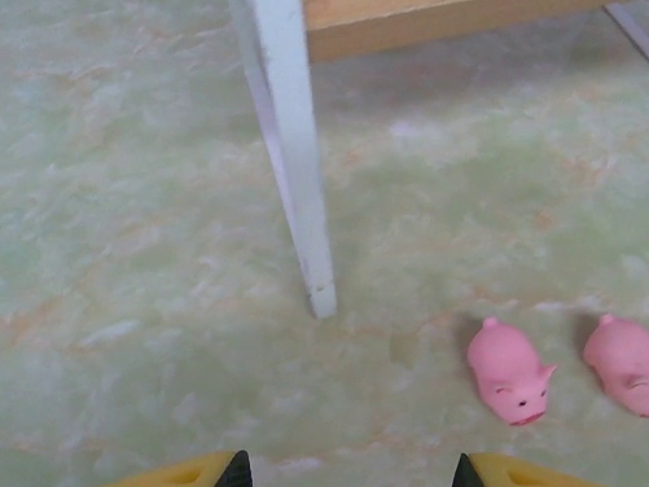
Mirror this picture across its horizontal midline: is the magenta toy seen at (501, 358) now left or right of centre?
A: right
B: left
A
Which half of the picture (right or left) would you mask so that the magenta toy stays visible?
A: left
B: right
A
